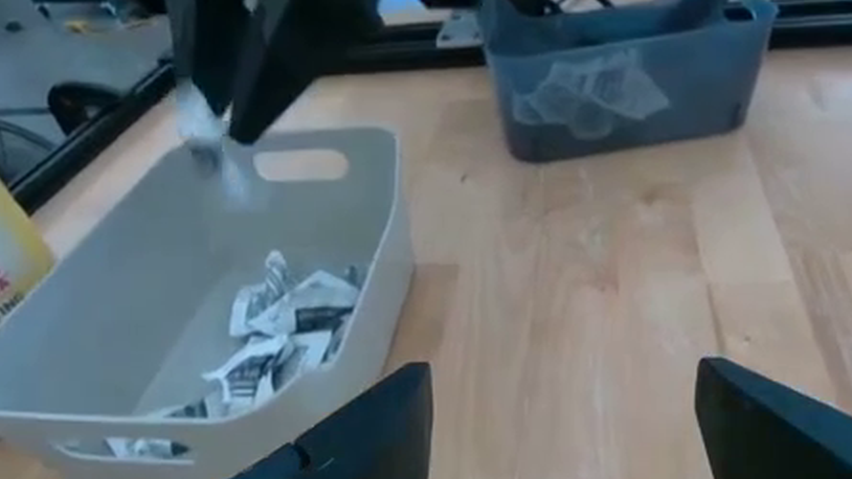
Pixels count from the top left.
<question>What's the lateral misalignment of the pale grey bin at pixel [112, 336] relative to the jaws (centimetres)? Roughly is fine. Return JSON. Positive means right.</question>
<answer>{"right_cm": -20}</answer>
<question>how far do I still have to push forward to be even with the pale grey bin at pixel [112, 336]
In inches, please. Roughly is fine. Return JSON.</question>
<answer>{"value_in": 7}</answer>
